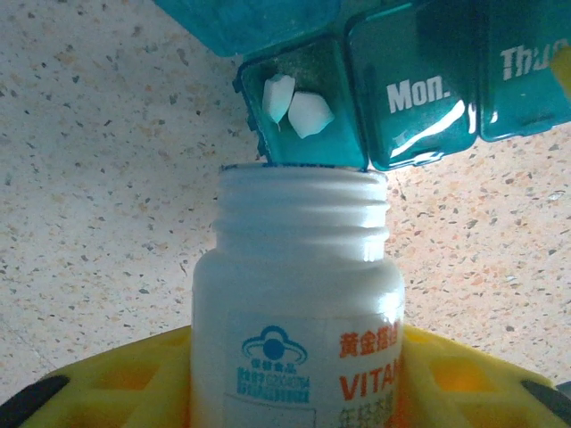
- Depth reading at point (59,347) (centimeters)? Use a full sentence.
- The range from the camera to point (59,347) is 18 centimeters.
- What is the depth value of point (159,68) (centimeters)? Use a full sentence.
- From the viewpoint of this photo, point (159,68) is 10 centimeters away.
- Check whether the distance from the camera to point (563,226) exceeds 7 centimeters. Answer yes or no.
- yes
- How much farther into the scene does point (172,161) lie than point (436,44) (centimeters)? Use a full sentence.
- Taking point (436,44) as the reference, point (172,161) is farther away by 4 centimeters.
